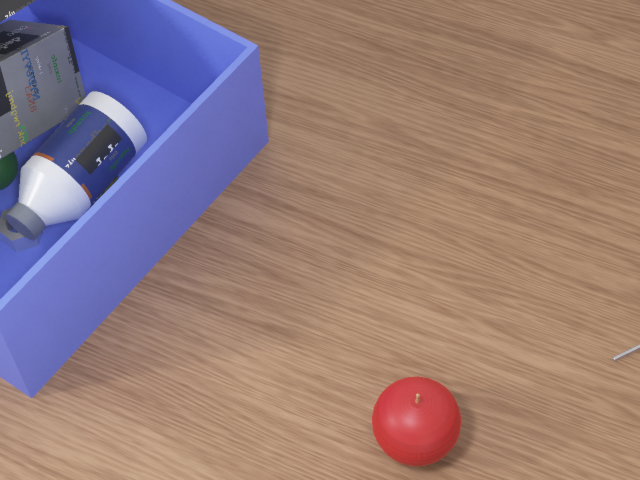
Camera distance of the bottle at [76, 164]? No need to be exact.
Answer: 104 centimeters
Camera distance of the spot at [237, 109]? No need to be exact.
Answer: 106 centimeters
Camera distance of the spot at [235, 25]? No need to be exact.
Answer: 122 centimeters
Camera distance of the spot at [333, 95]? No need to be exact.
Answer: 117 centimeters
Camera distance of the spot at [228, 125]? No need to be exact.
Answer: 106 centimeters
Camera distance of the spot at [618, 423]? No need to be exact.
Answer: 98 centimeters
